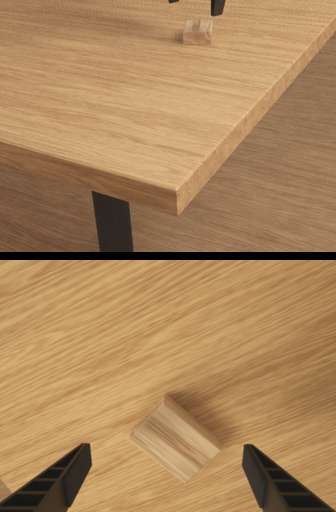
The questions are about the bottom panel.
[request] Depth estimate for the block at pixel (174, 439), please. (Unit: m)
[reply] About 0.188 metres.
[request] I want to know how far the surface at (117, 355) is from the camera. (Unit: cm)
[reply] About 19.1 centimetres.
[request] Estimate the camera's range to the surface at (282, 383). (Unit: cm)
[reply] About 19.5 centimetres.
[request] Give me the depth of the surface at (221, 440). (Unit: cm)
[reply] About 21.0 centimetres.
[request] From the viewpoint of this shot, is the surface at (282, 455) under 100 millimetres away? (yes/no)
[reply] No.
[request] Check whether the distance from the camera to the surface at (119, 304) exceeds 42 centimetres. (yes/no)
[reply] No.
